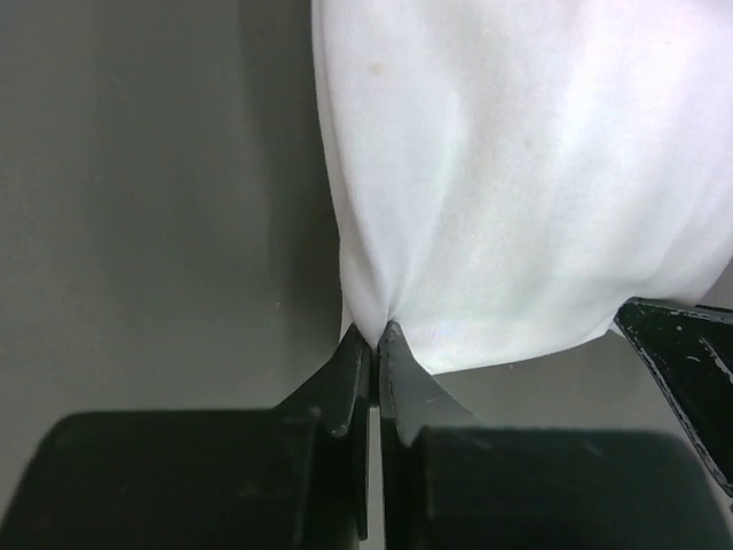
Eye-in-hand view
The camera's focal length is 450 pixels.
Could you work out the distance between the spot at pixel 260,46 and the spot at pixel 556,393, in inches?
approx 7.5 in

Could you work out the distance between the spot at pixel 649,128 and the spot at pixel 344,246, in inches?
approx 4.5 in

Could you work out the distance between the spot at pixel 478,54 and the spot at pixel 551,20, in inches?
approx 1.0 in

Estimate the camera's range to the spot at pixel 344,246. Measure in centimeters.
Looks like 13.8 cm.

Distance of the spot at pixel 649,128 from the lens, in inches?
Roughly 6.0 in from the viewpoint.

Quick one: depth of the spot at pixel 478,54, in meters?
I'd say 0.130 m.

